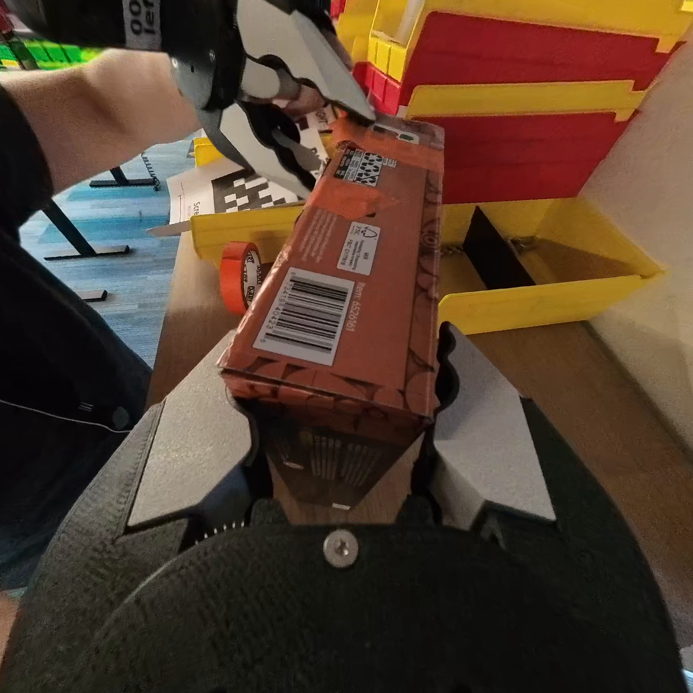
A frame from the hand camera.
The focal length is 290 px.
In this image, the depth of the open yellow bin at pixel [544, 300] is roughly 0.361 metres.
The camera's distance to the orange tape roll at pixel [240, 277] comes out to 0.352 metres.
The camera sees the spot at [25, 67] at a depth of 3.365 metres.
The actual distance between the flat toy-set box at pixel [337, 270] and the open yellow bin at pixel [544, 300] is close to 0.363 metres.
The segment joining the wooden table at pixel [600, 412] and the orange tape roll at pixel [240, 277] has a length of 0.471 metres.
Measured in 3D, the distance from the spot at [686, 653] to the spot at [255, 280] is 0.581 metres.
Looking through the camera, the flat toy-set box at pixel [337, 270] is about 0.098 metres away.
Going straight from the spot at [25, 67] to the spot at [115, 18] covers 5.682 metres.
